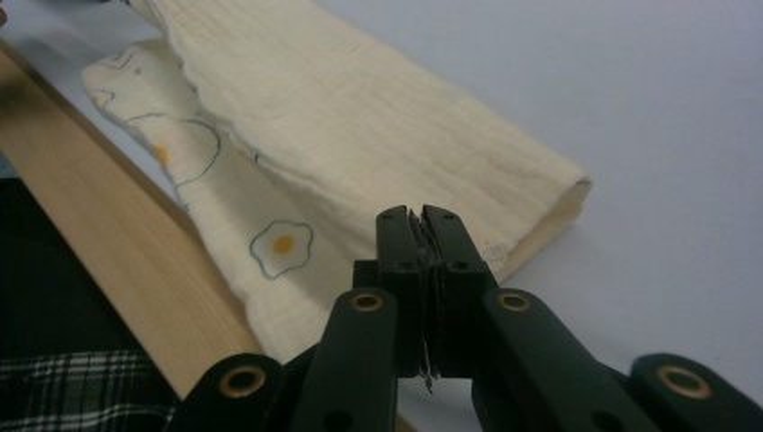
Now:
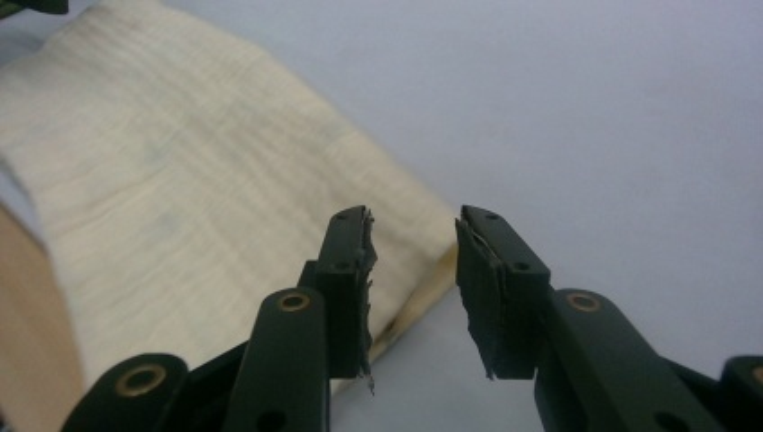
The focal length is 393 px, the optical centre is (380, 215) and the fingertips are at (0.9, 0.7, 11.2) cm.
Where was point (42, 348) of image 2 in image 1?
[164, 283]
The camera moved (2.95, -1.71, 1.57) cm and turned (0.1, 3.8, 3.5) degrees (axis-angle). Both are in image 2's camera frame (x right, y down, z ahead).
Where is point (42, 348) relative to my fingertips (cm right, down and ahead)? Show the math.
In image 1: (164, 283)
Lens distortion: small
With the camera's turn undone = (164, 283) rotated by (-0.1, -3.8, -3.5) degrees = (134, 301)
Parallax in x = 134 - 42 = 92 px
Pixels from centre = 134 - 380 = -246 px
Depth = (focal length × move right - pixels from centre × move ahead) / parallax = (393 × 2.95 - (-246) × 1.57) / 92 = (1159.35 - (-386.22)) / 92 = 1545.57 / 92 = 16.8 cm
Right of the camera ≈ -14.6 cm
Down from the camera ≈ 5.7 cm
Offset = (right, down, depth) - fingertips = (-14.6, 5.7, 16.8) - (0.9, 0.7, 11.2) = (-15.5, 5.0, 5.6) cm
Is that point where the fingertips would close? no
